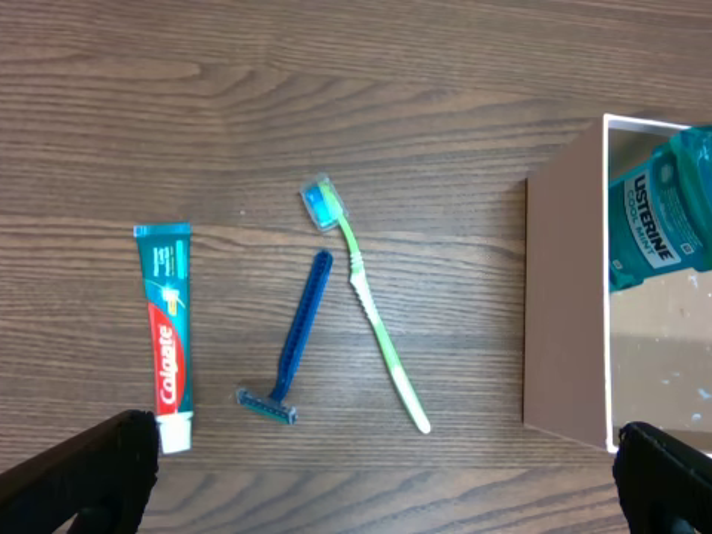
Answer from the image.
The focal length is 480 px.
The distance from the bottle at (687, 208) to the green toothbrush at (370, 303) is 0.194 m.
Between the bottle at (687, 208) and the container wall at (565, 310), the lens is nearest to the bottle.
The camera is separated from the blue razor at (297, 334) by 0.323 m.
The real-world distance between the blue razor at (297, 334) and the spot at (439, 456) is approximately 0.126 m.
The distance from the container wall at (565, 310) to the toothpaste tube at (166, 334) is 0.245 m.
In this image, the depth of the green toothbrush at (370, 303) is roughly 0.331 m.
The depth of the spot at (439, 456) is 0.322 m.
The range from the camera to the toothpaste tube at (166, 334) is 0.303 m.
